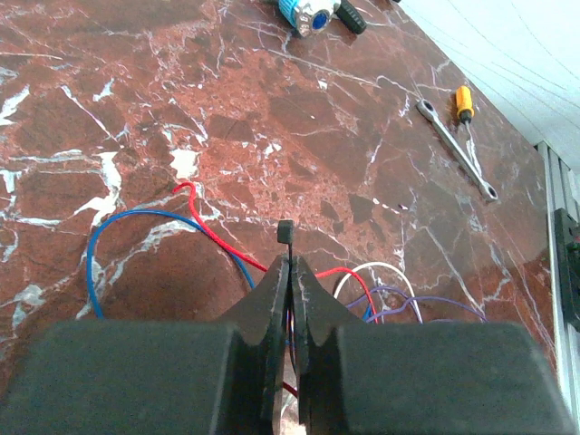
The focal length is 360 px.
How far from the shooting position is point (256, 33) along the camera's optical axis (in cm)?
29.7

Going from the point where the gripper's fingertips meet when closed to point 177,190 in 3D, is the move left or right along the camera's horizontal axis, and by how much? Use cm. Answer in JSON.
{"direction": "left", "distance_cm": 5.3}

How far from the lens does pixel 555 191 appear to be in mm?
522

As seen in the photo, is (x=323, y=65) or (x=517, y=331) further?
(x=323, y=65)

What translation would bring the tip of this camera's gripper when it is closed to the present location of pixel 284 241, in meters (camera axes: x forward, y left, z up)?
(-0.020, -0.004, 0.010)

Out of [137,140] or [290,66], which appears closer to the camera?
[137,140]

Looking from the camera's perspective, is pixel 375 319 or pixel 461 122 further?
pixel 461 122

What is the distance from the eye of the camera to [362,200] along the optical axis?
264 millimetres

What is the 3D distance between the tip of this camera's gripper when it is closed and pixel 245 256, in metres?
0.042

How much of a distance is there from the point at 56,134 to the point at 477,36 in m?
0.642

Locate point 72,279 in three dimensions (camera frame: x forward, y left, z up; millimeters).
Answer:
(140, 87, -24)

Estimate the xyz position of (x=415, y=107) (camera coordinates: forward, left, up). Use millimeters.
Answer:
(396, -139, 125)

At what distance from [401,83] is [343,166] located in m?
0.199

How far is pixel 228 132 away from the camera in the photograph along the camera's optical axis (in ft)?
0.735

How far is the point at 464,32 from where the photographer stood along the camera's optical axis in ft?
1.908

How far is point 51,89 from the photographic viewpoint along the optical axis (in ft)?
0.569

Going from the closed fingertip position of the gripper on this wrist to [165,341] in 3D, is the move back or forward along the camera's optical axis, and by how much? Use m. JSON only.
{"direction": "back", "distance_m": 0.116}

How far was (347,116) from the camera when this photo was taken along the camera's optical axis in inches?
12.15

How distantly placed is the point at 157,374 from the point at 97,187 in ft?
0.509

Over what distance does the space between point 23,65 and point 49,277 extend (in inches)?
4.35

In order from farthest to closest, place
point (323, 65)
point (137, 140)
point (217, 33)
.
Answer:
1. point (323, 65)
2. point (217, 33)
3. point (137, 140)

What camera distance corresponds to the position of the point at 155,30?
233mm

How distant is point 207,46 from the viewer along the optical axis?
0.253 meters

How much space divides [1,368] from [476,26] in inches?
27.71

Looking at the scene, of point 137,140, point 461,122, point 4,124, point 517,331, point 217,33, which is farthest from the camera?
point 461,122

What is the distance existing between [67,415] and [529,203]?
1.725 feet

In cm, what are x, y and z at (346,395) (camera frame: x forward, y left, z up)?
(3.0, -0.5, -1.5)
